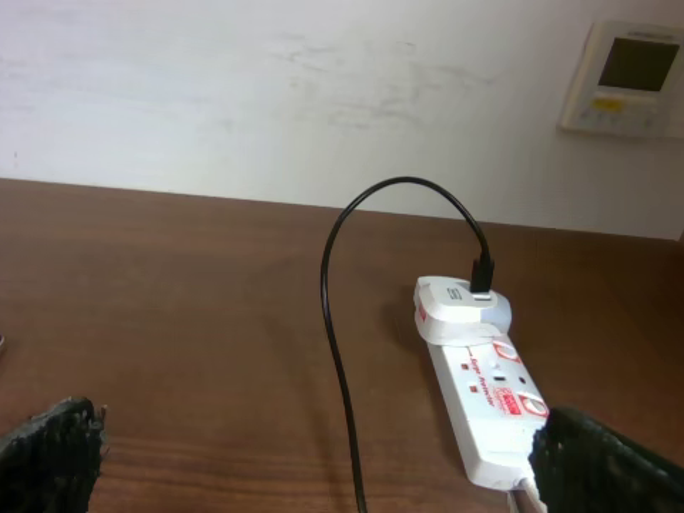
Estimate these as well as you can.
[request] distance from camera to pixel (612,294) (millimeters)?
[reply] The camera is 519 millimeters from pixel (612,294).
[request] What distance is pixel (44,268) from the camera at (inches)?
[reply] Its depth is about 17 inches.
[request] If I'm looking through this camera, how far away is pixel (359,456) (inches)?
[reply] Somewhere near 11 inches.
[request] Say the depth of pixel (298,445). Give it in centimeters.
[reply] 29 centimeters, roughly.
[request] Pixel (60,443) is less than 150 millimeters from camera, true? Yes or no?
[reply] Yes.
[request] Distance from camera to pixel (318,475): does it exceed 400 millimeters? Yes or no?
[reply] No.
